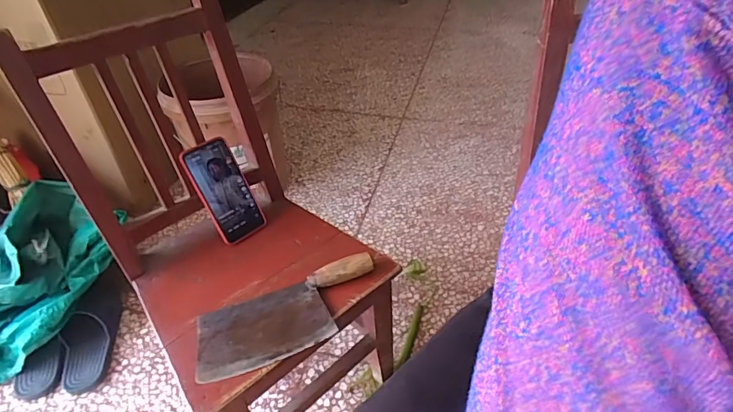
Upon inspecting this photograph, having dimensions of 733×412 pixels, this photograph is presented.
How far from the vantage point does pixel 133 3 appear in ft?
3.432

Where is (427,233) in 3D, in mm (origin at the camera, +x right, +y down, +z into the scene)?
(167, 75, 1186)

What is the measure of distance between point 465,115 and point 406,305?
0.908 m

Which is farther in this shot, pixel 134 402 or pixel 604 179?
pixel 134 402

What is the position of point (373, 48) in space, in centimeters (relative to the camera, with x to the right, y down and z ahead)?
(3.8, -80.0, 220.9)

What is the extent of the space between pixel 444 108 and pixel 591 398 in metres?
1.633

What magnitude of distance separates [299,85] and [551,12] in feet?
4.919

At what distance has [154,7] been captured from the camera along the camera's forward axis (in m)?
1.100

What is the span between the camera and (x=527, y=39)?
7.158 feet

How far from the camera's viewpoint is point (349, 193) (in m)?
1.328

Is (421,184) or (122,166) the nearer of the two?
(122,166)

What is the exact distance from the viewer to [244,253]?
27.29 inches

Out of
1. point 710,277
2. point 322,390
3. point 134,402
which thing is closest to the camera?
point 710,277

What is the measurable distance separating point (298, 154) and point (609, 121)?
140.3cm

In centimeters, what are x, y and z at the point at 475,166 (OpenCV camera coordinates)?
(35.4, -12.8, 142.1)

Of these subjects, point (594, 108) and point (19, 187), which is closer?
point (594, 108)

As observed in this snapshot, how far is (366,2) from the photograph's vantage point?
2.684 m

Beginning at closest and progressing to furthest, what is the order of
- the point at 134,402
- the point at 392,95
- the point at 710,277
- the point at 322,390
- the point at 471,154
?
the point at 710,277 → the point at 322,390 → the point at 134,402 → the point at 471,154 → the point at 392,95

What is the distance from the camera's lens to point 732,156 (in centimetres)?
11.5

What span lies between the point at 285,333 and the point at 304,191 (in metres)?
0.794

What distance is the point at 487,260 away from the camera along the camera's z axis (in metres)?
1.103

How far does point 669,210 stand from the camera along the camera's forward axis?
0.426 ft

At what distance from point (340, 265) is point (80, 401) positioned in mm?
633
